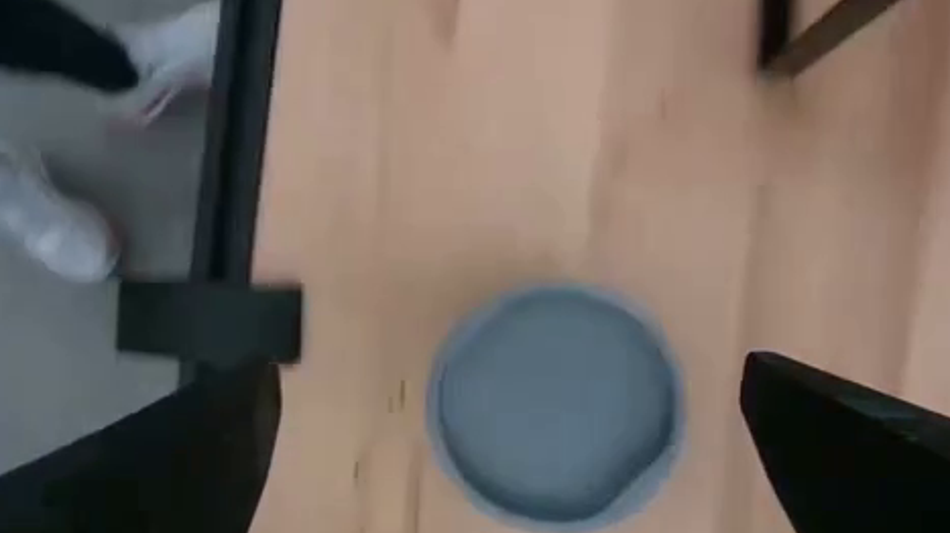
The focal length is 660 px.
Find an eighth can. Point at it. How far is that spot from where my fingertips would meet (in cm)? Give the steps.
Where the fingertips would meet: at (525, 375), depth ≈ 10.9 cm
Eighth can: at (556, 399), depth ≈ 17.0 cm
Ahead = object depth - fingertip depth = 17.0 - 10.9 = 6.1 cm
Right of the fingertips ≈ 1.4 cm
Down from the fingertips ≈ 1.7 cm
Total distance = sqrt(ahead^2 + right^2 + down^2) = sqrt(6.1^2 + 1.4^2 + 1.7^2) = 6.5 cm
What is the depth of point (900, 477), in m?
0.07
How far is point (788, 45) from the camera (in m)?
0.17
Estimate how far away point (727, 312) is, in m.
0.19
